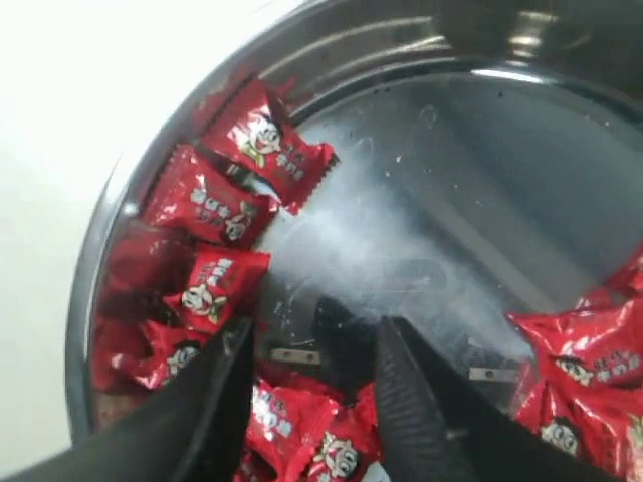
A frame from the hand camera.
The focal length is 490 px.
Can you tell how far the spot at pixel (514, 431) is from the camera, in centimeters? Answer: 7.2 centimeters.
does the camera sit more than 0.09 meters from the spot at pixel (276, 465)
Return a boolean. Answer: True
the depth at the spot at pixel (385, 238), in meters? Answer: 0.175 meters.
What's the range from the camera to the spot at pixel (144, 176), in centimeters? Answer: 15.7 centimeters.
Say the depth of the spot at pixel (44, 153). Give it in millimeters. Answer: 206 millimeters.
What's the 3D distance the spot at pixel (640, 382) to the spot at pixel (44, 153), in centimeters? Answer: 22.7 centimeters.
